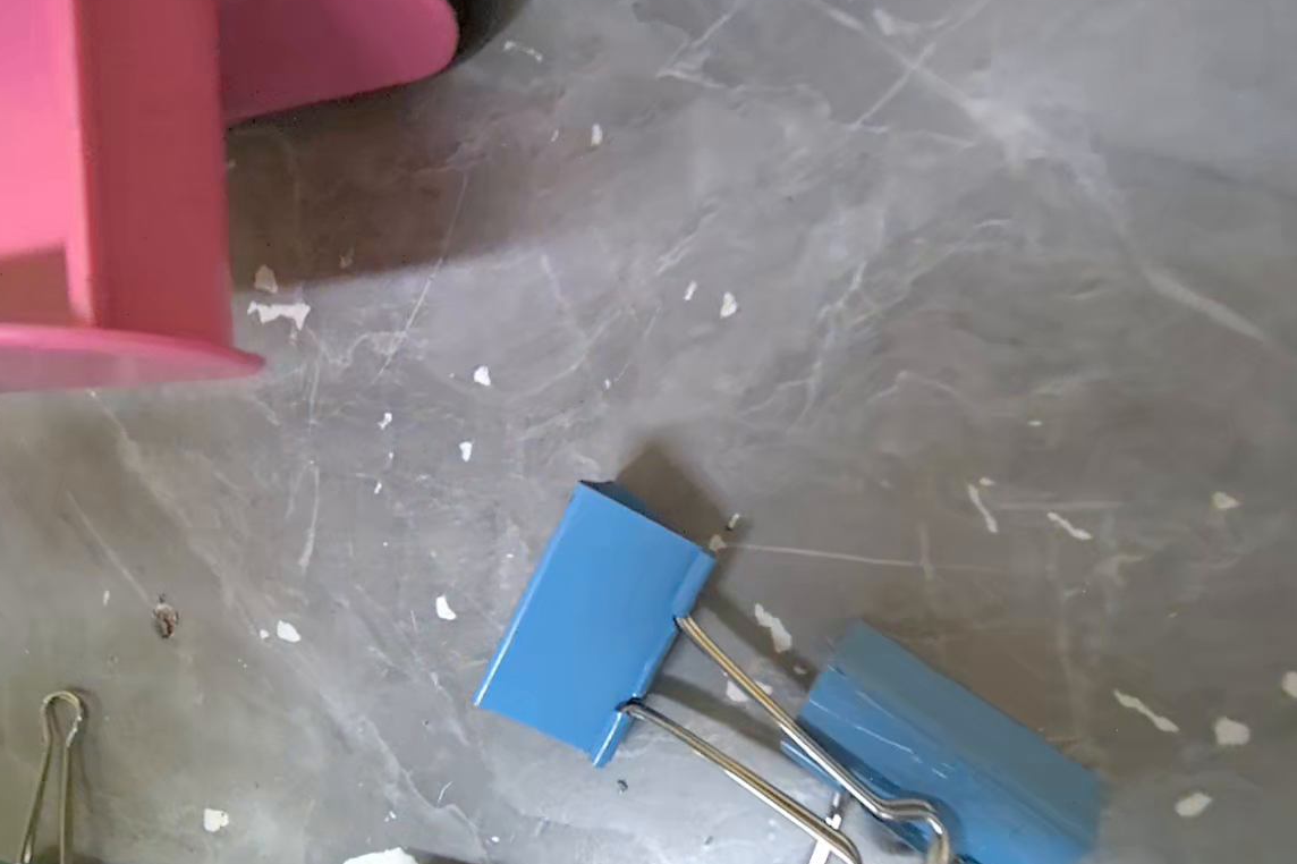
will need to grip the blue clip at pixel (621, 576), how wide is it ~3.3 centimeters
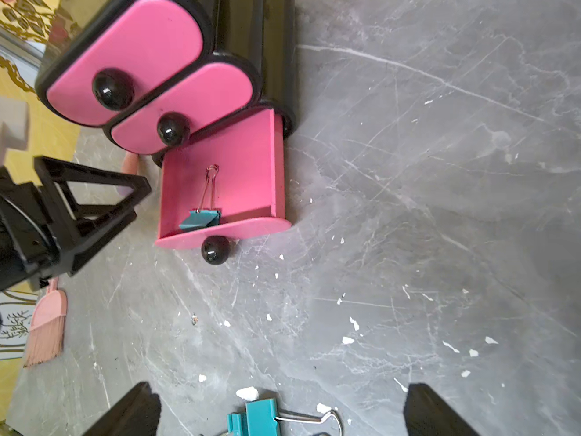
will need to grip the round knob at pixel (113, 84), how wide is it ~3.0 centimeters
